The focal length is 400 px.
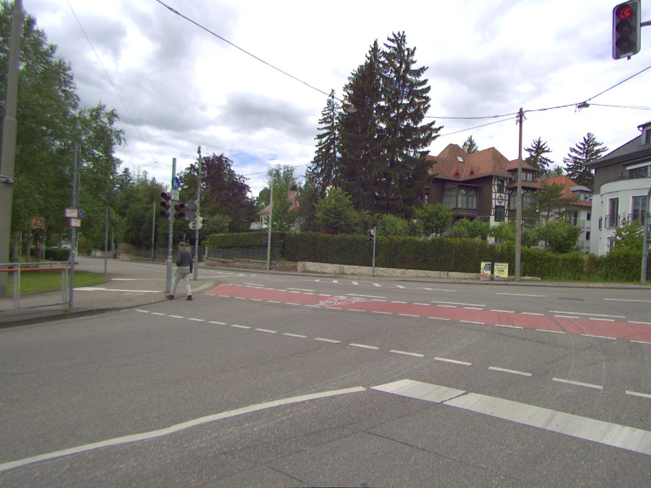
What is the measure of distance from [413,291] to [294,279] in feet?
21.7

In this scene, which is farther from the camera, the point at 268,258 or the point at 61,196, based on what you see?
the point at 268,258

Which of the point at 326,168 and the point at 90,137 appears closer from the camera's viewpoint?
the point at 90,137

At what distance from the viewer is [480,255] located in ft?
85.4

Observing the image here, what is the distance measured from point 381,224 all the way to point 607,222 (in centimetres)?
1891

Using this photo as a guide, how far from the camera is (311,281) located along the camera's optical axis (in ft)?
58.5

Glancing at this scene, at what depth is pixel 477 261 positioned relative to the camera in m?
26.1

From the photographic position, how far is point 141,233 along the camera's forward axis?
61013 mm

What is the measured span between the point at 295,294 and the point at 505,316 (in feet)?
20.2

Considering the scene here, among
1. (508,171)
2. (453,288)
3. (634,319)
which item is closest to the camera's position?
(634,319)

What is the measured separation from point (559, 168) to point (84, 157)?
257 feet

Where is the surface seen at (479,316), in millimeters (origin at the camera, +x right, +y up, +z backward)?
(3244, -1479, -8352)

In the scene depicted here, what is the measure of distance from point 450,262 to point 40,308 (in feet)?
76.0

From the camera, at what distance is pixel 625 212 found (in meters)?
31.3

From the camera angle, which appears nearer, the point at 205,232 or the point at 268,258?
the point at 268,258

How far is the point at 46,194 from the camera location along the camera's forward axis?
17.9 m

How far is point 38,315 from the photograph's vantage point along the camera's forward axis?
27.6 ft

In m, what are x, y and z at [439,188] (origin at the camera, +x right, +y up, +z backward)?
(15.47, 7.18, -54.07)

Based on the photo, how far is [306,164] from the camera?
61357 millimetres

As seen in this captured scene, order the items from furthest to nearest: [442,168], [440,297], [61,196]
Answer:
[442,168]
[61,196]
[440,297]

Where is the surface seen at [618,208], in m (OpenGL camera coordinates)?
(23.65, 2.79, -31.77)

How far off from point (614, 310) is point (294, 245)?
1035 inches

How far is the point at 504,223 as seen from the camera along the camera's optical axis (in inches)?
1627
